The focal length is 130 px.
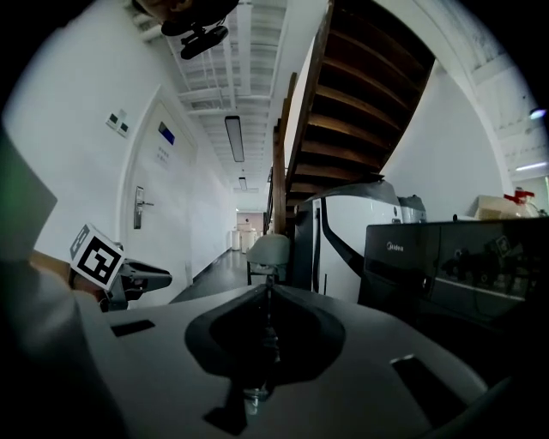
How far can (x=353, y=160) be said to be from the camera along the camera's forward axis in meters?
1.29

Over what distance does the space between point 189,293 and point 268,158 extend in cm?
302.8

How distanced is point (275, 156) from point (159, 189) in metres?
1.47

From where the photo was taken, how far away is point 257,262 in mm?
1115

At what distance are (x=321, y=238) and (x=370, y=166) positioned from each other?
4.789 ft

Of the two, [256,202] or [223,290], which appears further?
[256,202]

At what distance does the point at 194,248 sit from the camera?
5.898ft

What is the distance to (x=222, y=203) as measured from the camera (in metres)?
3.44

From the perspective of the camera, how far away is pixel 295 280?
0.93 metres

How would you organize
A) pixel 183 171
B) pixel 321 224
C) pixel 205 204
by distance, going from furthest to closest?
1. pixel 205 204
2. pixel 183 171
3. pixel 321 224

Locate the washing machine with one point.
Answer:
(446,267)

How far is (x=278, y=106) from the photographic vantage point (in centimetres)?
131.3

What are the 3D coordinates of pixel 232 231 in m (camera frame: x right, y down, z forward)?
(-1.305, 0.304, 4.184)

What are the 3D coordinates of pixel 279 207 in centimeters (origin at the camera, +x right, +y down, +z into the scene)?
(10.1, -19.2, 165.3)

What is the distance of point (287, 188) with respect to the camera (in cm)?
163.3

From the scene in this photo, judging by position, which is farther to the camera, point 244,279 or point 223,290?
point 244,279

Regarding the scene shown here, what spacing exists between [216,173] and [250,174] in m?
1.33

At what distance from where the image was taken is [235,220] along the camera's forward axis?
4.37m
